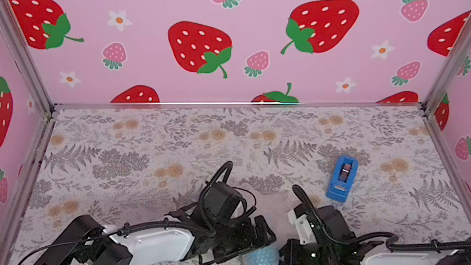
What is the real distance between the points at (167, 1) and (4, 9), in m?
0.400
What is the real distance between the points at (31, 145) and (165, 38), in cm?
51.9
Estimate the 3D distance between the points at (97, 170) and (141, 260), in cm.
57.8
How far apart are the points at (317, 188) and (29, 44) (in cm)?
87.1
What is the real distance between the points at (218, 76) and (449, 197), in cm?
70.5
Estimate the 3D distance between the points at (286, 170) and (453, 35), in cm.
57.5
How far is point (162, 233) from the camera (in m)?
0.608
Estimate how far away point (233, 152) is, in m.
1.131
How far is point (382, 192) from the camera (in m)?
1.048
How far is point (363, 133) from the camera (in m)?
1.181
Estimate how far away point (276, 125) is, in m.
1.193
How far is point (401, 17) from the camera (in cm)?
105.1
